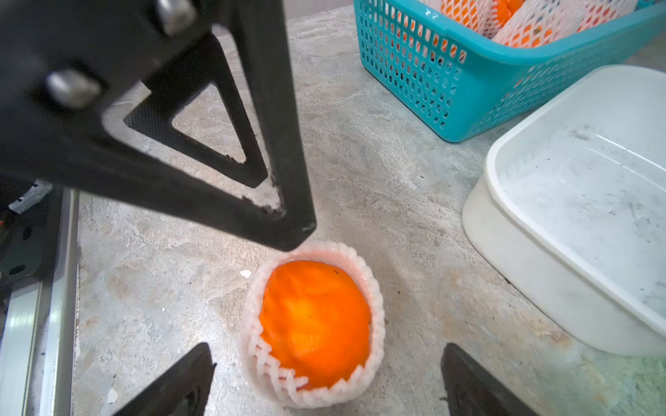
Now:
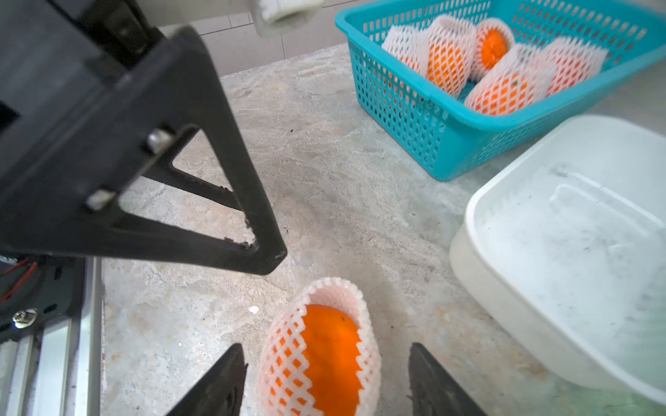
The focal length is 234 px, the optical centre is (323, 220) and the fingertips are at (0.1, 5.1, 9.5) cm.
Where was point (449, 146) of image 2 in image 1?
[465, 96]
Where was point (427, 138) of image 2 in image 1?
[439, 91]
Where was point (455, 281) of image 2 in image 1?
[468, 245]
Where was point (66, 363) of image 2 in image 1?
[34, 328]
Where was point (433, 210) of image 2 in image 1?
[443, 173]
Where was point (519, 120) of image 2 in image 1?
[554, 52]
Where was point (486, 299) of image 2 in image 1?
[504, 260]
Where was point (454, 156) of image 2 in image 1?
[470, 109]
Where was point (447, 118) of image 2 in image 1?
[465, 57]
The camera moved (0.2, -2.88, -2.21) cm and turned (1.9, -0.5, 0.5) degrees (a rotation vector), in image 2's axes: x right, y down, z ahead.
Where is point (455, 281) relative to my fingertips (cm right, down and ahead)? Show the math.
In image 1: (468, 245)
Lens distortion: small, but non-square pixels can throw off triangulation
Depth ≈ 22.7 cm
Right of the camera ≈ 12.9 cm
Down from the camera ≈ 5.6 cm
From the fingertips = (right, down, depth) - fingertips = (12.9, 5.6, 22.7) - (0.1, 5.1, 9.5) = (12.8, 0.5, 13.2) cm
Would the fingertips close on that exact spot? no
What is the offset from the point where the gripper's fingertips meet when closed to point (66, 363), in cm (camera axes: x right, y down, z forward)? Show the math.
In image 1: (34, 328)
Lens distortion: small
With the camera's turn undone = (34, 328) rotated by (-1.9, 0.5, -0.5) degrees = (35, 339)
Parallax in x = 35 - 66 = -31 px
Pixels from centre = 35 - 323 = -288 px
Depth = (focal length * move right - pixels from centre * move ahead) / parallax = (234 * 0.2 - (-288) * (-2.21)) / (-31) = (46.8 - 636.48) / (-31) = -589.68 / (-31) = 19.0 cm
Right of the camera ≈ -21.0 cm
Down from the camera ≈ 10.9 cm
From the fingertips = (right, down, depth) - fingertips = (-21.0, 10.9, 19.0) - (0.1, 5.1, 9.5) = (-21.1, 5.8, 9.5) cm
Would the fingertips close on that exact spot? no
